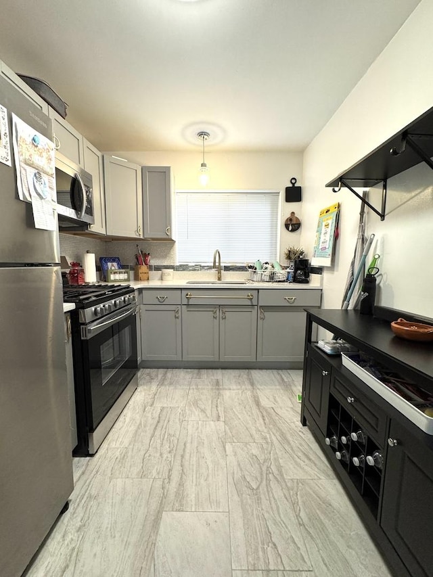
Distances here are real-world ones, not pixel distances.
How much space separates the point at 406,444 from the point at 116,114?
9.76 feet

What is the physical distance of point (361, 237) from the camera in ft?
5.62

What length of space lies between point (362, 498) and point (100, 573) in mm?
1101

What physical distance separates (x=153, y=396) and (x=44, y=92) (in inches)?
92.3

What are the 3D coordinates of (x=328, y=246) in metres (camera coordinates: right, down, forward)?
(1.04, -0.39, 2.21)

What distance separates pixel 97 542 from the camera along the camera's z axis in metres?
1.00

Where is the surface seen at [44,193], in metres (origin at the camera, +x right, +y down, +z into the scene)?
(-0.69, -0.38, 0.96)

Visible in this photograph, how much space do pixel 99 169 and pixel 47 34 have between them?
104cm

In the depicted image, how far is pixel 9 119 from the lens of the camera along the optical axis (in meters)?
0.78

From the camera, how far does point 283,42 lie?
1.46m

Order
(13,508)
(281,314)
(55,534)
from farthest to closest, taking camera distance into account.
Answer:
1. (281,314)
2. (55,534)
3. (13,508)

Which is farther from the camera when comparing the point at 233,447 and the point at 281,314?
the point at 281,314

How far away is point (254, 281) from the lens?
9.48ft

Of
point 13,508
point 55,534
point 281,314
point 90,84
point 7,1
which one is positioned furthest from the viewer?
point 281,314

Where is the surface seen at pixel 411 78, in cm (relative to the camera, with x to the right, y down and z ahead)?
(106, -114, 129)

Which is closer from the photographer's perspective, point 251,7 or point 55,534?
point 55,534

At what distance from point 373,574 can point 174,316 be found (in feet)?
6.95

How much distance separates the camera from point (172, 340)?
2588 mm

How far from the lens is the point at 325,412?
141 cm

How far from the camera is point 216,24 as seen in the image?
4.36 ft

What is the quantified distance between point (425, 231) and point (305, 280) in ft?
4.96

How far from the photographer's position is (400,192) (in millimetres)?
1413

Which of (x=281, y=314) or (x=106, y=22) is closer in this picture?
(x=106, y=22)
